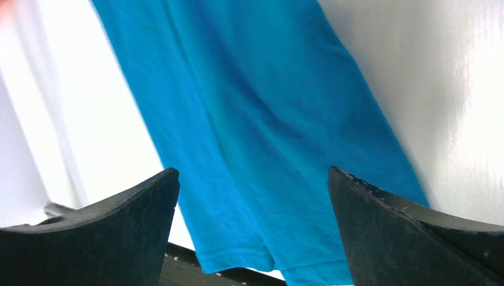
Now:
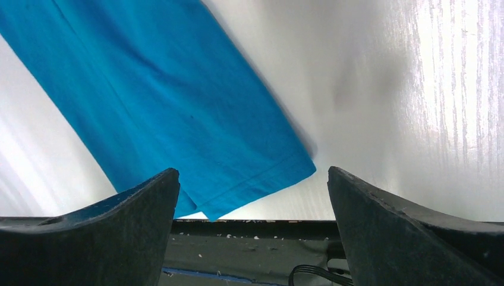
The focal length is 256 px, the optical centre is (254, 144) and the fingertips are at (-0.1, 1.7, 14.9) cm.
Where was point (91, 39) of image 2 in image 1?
[206, 71]
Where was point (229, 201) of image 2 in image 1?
[320, 275]
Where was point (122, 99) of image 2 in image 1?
[222, 136]
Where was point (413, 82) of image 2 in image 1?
out of view
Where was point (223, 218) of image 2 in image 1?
out of view
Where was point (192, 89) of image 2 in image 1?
[309, 144]
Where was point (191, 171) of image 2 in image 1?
[282, 230]
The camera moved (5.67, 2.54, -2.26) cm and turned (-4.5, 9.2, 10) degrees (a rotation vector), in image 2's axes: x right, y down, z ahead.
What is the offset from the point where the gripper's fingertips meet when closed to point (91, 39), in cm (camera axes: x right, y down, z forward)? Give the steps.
Same point in image 1: (206, 71)
Lens distortion: small
Corrected for the turn = (206, 71) rotated by (4.5, -9.2, -10) degrees = (145, 59)
Parallax in x = 145 - 91 = 54 px
Pixels from centre = 145 - 254 = -109 px
Depth = (focal length · move right - pixels from centre · move ahead) / parallax = (256 · 5.67 - (-109) · (-2.26)) / 54 = (1451.52 - 246.34) / 54 = 1205.18 / 54 = 22.3 cm
Right of the camera = (x - centre x) · depth / focal length = (91 - 254) · 22.3 / 256 = -14.2 cm
Down from the camera = (y - centre y) · depth / focal length = (39 - 144) · 22.3 / 256 = -9.1 cm
From the fingertips = (right, down, depth) - fingertips = (-14.2, -9.1, 22.3) - (-0.1, 1.7, 14.9) = (-14.1, -10.8, 7.4) cm
Would the fingertips close on that exact spot? no
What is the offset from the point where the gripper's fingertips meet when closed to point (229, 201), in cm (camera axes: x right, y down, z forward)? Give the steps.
Same point in image 1: (320, 275)
Lens distortion: small
Corrected for the turn = (320, 275) rotated by (4.5, -9.2, -10) degrees = (295, 238)
Parallax in x = 295 - 229 = 66 px
Pixels from centre = 295 - 254 = 41 px
Depth = (focal length · move right - pixels from centre · move ahead) / parallax = (256 · 5.67 - 41 · (-2.26)) / 66 = (1451.52 - (-92.66)) / 66 = 1544.18 / 66 = 23.4 cm
Right of the camera = (x - centre x) · depth / focal length = (229 - 254) · 23.4 / 256 = -2.3 cm
Down from the camera = (y - centre y) · depth / focal length = (201 - 144) · 23.4 / 256 = 5.2 cm
From the fingertips = (right, down, depth) - fingertips = (-2.3, 5.2, 23.4) - (-0.1, 1.7, 14.9) = (-2.2, 3.5, 8.5) cm
Would the fingertips close on that exact spot? no
